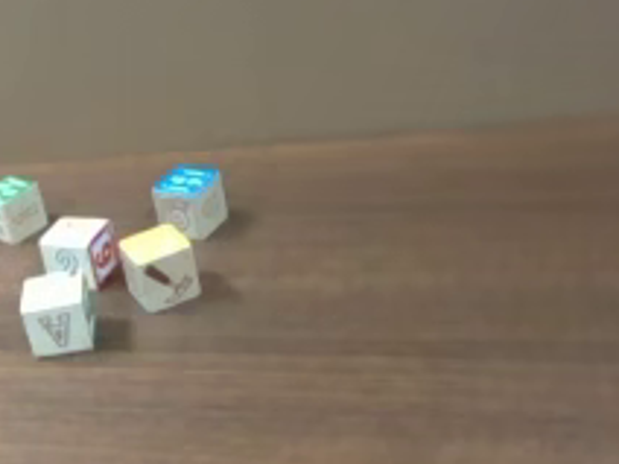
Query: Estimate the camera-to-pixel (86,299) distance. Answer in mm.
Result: 446
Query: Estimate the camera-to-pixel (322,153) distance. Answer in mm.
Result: 615
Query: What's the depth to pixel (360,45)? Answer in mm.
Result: 604
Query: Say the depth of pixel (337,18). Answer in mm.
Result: 597
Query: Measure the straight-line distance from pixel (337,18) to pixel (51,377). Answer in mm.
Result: 293
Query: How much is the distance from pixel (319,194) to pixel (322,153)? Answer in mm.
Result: 56
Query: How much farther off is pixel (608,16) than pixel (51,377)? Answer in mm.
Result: 153
